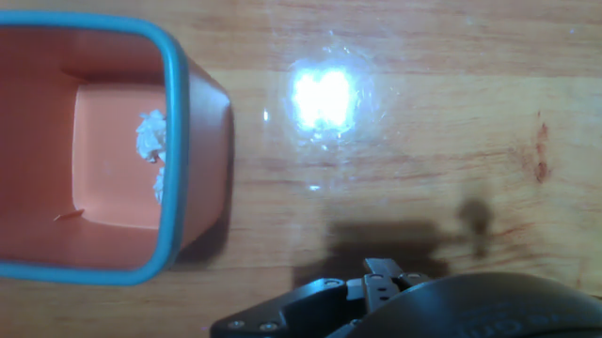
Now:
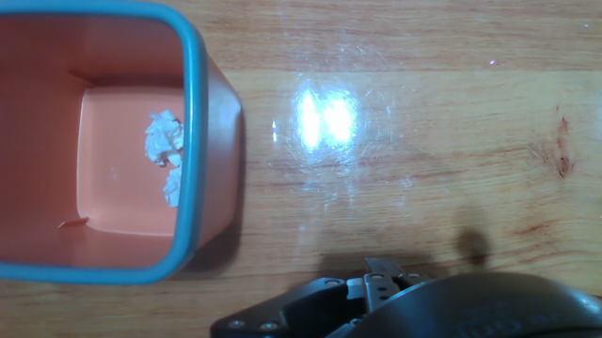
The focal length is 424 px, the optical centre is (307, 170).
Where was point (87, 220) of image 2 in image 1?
[82, 212]
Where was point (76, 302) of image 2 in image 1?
[73, 289]
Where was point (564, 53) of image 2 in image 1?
[549, 59]
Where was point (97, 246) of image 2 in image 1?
[90, 239]
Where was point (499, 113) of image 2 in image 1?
[482, 117]
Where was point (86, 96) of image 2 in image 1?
[79, 92]
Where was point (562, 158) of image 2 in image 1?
[541, 163]
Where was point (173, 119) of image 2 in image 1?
[162, 118]
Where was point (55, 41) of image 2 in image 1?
[45, 47]
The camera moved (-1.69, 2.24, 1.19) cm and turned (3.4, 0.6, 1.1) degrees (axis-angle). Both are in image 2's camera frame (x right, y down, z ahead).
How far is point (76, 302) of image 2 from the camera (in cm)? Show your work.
Same point in image 1: (73, 289)
Lens distortion: small
Corrected for the turn = (73, 289) rotated by (-3.4, -0.6, -1.1) degrees = (65, 322)
Disparity in y = 322 - 302 = 20 px
Pixels from centre = 322 - 170 = 152 px
Depth = (focal length * move down - pixels from centre * move ahead) / disparity = (424 * 2.24 - 152 * 1.19) / 20 = (949.76 - 180.88) / 20 = 768.88 / 20 = 38.4 cm
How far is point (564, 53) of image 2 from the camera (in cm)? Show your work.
Same point in image 1: (549, 59)
Lens distortion: small
Corrected for the turn = (549, 59) rotated by (-3.4, -0.6, -1.1) degrees = (538, 82)
Disparity in y = 82 - 53 = 29 px
Pixels from centre = 82 - 170 = -88 px
Depth = (focal length * move down - pixels from centre * move ahead) / disparity = (424 * 2.24 - (-88) * 1.19) / 29 = (949.76 - (-104.72)) / 29 = 1054.48 / 29 = 36.4 cm
